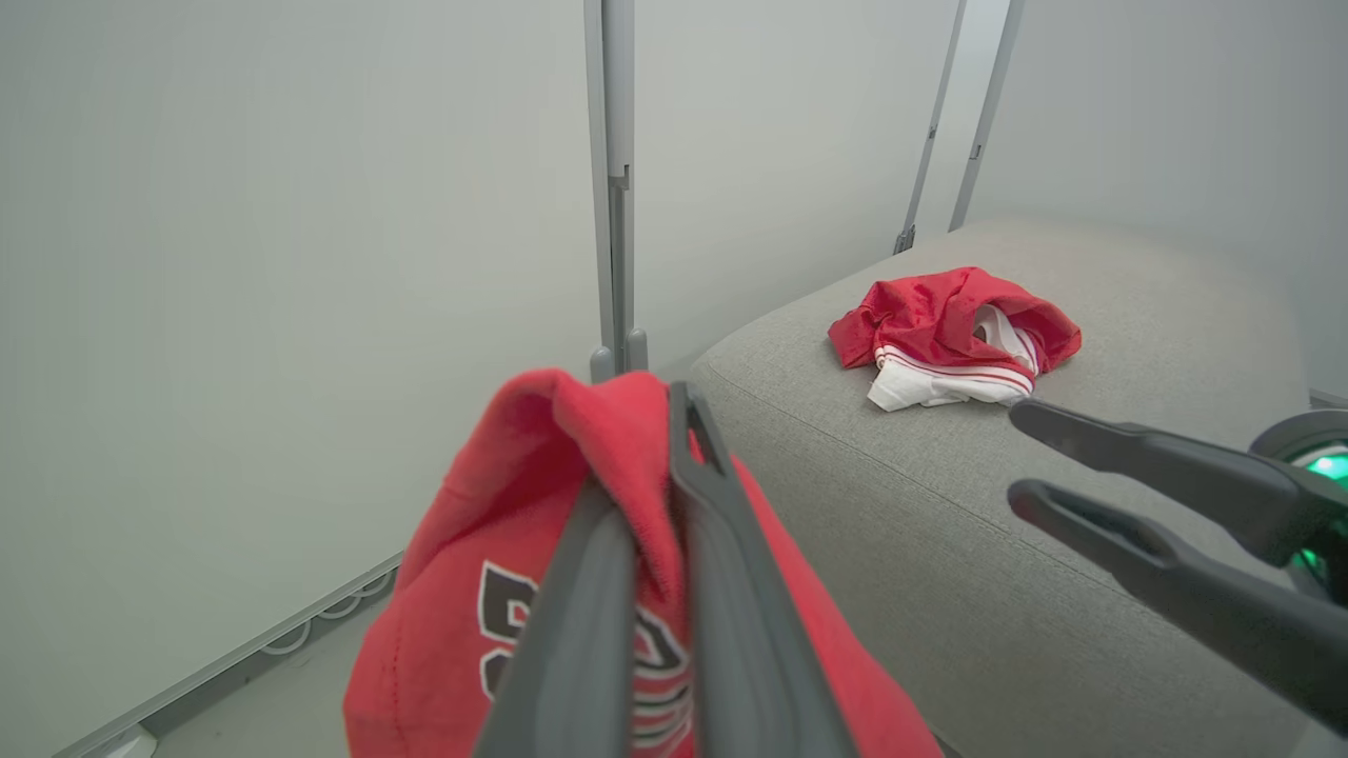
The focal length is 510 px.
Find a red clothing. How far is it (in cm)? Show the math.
Position in the image: (914, 312)
Edge pixels: (849, 311), (1080, 334)
Span in pixels = √((1080 - 849)² + (334 - 311)²) = 232 px
Real span ≈ 21.5 cm
Depth = focal length · real span / span in pixels = 510 · 21.5 / 232 = 47.3 cm
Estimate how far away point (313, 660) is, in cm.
61.2
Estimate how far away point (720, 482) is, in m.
0.077
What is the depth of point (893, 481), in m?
0.426
